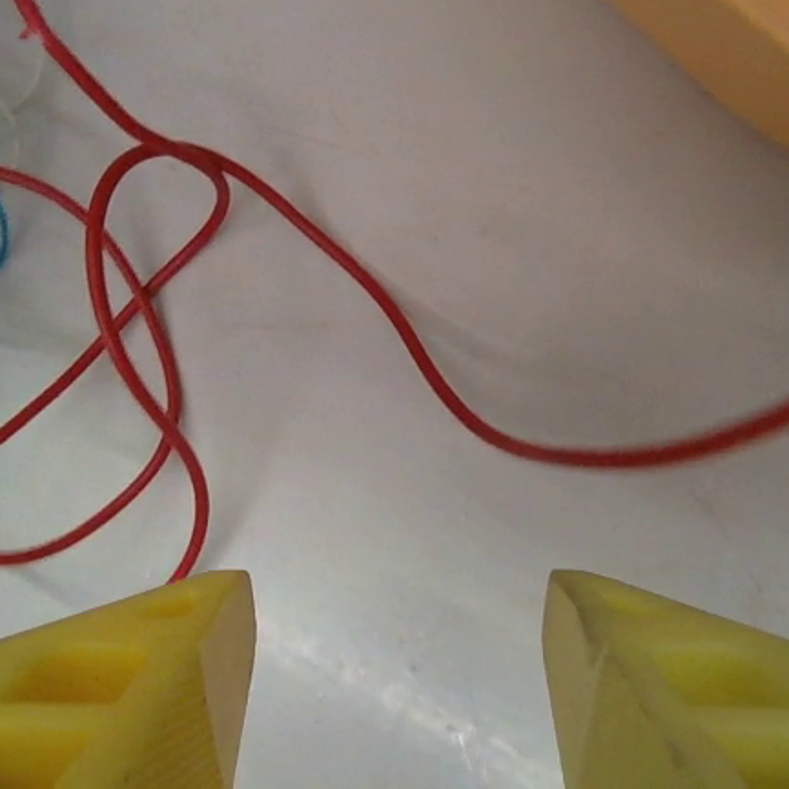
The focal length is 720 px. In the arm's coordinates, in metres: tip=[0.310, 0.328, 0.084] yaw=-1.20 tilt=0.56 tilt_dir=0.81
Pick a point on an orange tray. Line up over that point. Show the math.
Orange tray: at (758, 24)
Spot straight below the gripper: (477, 515)
Offset right in the picture ≈ 0.044 m
Offset up in the picture ≈ 0.073 m
Picture right, in the arm's axes = (cos(yaw), sin(yaw)) = (cos(-1.20), sin(-1.20)) = (0.362, -0.932)
Picture up, in the arm's axes = (-sin(yaw), cos(yaw)) = (0.932, 0.362)
Move = offset right × picture right + offset up × picture up = 0.044 × (0.362, -0.932) + 0.073 × (0.932, 0.362) = (0.084, -0.015) m
Goal = tip + move = (0.310, 0.328) + (0.084, -0.015) = (0.394, 0.313) m
Distance to move = √(0.084² + (-0.015)²) = 0.085 m
Lined up already (within 0.02 m)? 0.085 ≥ 0.02, so no
